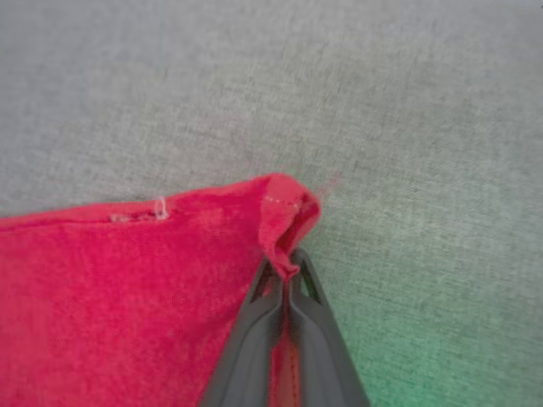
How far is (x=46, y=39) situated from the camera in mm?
163

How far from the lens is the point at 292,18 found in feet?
0.469

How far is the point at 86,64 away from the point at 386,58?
0.137m

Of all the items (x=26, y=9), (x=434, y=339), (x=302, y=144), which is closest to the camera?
(x=434, y=339)

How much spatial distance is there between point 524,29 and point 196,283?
0.167m

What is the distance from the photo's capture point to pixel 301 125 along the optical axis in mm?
118

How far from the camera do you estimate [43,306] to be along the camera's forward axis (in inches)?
4.08

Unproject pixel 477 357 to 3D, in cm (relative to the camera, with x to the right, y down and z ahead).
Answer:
(6.1, 4.6, 8.2)

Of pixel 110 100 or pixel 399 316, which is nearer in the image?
pixel 399 316

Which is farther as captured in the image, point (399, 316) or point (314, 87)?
point (314, 87)

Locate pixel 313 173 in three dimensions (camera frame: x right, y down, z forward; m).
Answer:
(0.015, -0.011, 0.110)

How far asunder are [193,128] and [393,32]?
3.71 inches

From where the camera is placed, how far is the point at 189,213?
0.355 ft

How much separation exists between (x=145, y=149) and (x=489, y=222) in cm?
12.9

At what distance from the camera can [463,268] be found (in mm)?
91

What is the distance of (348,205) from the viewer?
0.341ft

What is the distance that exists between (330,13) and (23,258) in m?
0.162

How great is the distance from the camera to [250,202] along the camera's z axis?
105mm

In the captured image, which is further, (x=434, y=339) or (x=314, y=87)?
(x=314, y=87)

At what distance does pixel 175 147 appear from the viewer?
0.123 metres

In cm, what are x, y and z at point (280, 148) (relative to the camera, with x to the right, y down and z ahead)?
(0.3, -2.1, 11.6)

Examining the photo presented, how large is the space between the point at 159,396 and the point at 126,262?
0.149ft

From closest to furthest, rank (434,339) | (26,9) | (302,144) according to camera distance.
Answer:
(434,339), (302,144), (26,9)
